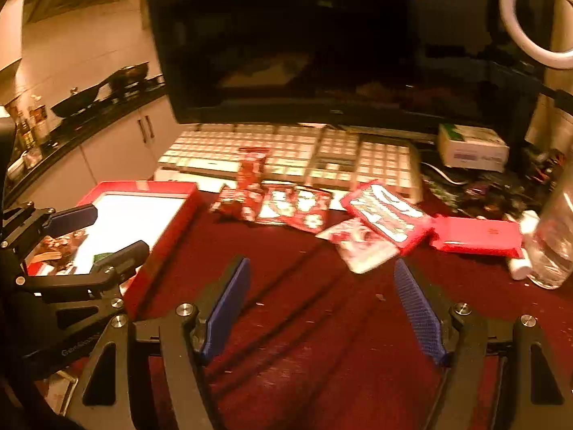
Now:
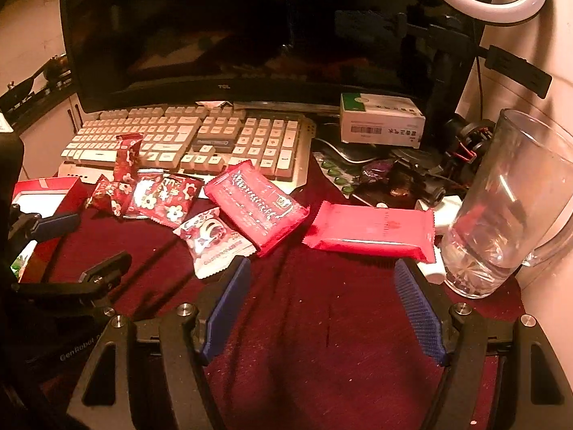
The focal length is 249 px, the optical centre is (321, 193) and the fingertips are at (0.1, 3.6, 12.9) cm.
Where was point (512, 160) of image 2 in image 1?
out of view
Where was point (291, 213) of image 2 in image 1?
[423, 223]
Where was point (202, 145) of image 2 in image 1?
[326, 163]
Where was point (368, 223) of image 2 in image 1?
[476, 231]
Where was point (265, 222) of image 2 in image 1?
[404, 229]
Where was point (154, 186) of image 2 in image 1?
[288, 197]
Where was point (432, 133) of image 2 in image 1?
[512, 159]
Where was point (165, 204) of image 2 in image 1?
[303, 213]
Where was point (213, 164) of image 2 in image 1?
[344, 181]
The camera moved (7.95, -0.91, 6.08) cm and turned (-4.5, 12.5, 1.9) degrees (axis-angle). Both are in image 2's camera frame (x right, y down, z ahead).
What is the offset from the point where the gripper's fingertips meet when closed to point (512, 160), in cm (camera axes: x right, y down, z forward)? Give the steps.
In image 1: out of view, so can't triangulate
Estimated depth: about 12.0 cm
Right of the camera: about 11.9 cm
Down from the camera: about -2.1 cm
From the fingertips = (right, down, depth) - fingertips = (11.9, -2.1, 12.0) - (0.1, 3.6, 12.9) = (11.8, -5.7, -0.9) cm
Would the fingertips close on that exact spot? no
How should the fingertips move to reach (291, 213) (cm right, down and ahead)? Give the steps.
In image 1: (423, 223)
Lens distortion: too large to triangulate
Estimated depth: about 21.3 cm
Right of the camera = (x - centre x) * depth / focal length = (291 - 321) * 21.3 / 249 = -2.6 cm
Down from the camera = (y - centre y) * depth / focal length = (213 - 193) * 21.3 / 249 = 1.7 cm
From the fingertips = (right, down, depth) - fingertips = (-2.6, 1.7, 21.3) - (0.1, 3.6, 12.9) = (-2.7, -1.9, 8.4) cm
Would the fingertips close on that exact spot? no
